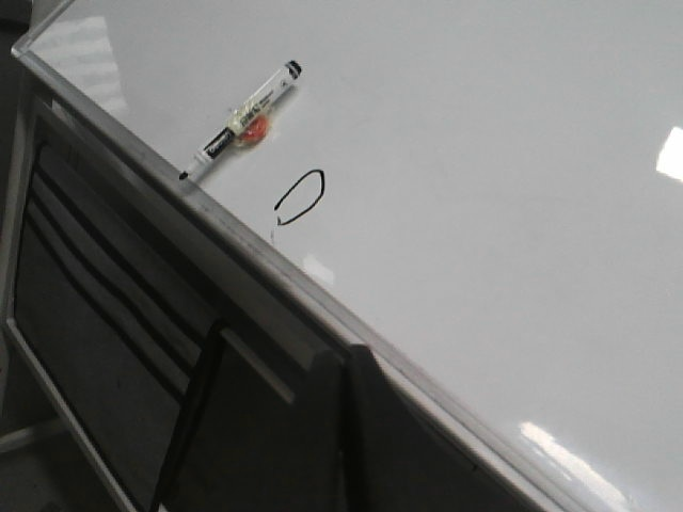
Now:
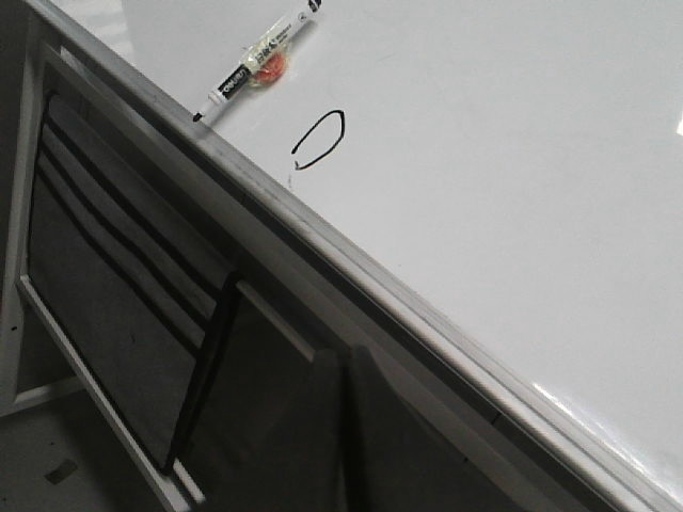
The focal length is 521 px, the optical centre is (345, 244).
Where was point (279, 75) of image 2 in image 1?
[262, 135]
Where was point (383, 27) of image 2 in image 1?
[359, 92]
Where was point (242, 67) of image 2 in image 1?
[227, 130]
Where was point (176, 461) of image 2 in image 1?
[161, 505]
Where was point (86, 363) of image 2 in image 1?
[71, 407]
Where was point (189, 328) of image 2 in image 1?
[174, 374]
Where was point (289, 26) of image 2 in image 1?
[271, 92]
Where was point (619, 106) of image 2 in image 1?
[573, 171]
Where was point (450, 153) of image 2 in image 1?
[422, 211]
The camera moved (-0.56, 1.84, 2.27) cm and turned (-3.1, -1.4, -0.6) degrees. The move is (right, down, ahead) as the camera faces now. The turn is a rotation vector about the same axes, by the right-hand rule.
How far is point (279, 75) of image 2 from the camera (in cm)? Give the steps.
Match in image 1: (262, 135)
Lens distortion: small
With the camera's turn undone = (262, 135) rotated by (3.1, 1.4, 0.6) degrees = (275, 105)
Disparity in y = 105 - 75 = 30 px
Pixels from centre = 105 - 244 = -139 px
Depth = (focal length * move down - pixels from centre * move ahead) / disparity = (521 * 1.84 - (-139) * 2.27) / 30 = (958.64 - (-315.53)) / 30 = 1274.17 / 30 = 42.5 cm
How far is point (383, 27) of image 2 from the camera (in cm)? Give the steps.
Match in image 1: (359, 92)
Lens distortion: small
With the camera's turn undone = (359, 92) rotated by (3.1, 1.4, 0.6) degrees = (374, 61)
Disparity in y = 61 - 27 = 34 px
Pixels from centre = 61 - 244 = -183 px
Depth = (focal length * move down - pixels from centre * move ahead) / disparity = (521 * 1.84 - (-183) * 2.27) / 34 = (958.64 - (-415.41)) / 34 = 1374.05 / 34 = 40.4 cm
